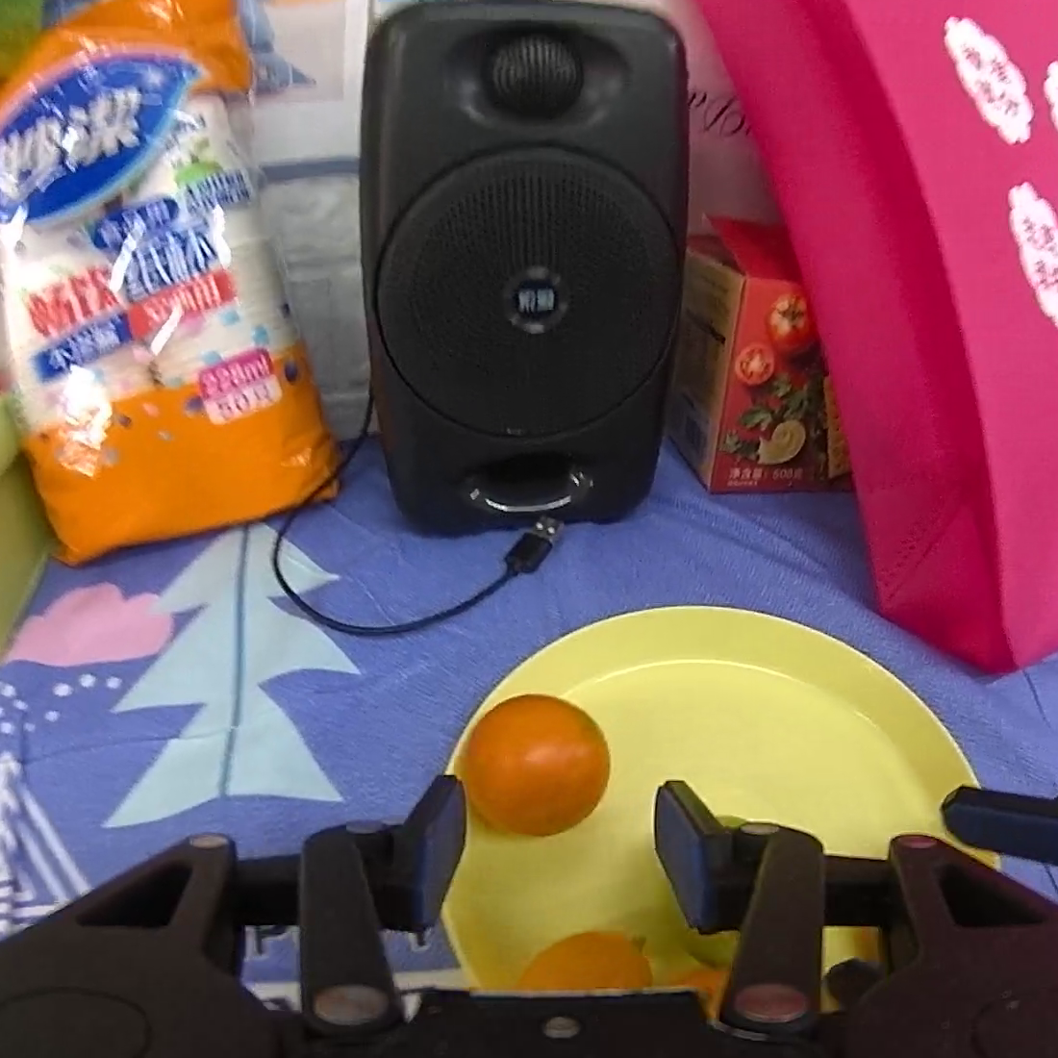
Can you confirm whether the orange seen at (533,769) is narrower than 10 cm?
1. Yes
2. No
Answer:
1. Yes
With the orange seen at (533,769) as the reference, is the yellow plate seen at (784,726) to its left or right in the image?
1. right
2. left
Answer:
1. right
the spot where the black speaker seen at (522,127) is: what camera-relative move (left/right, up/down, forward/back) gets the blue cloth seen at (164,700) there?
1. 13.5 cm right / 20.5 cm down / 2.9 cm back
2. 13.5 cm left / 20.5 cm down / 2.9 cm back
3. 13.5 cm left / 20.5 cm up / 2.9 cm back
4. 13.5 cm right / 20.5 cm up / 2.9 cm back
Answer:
4. 13.5 cm right / 20.5 cm up / 2.9 cm back
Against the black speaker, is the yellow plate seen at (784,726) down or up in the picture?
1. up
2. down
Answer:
2. down
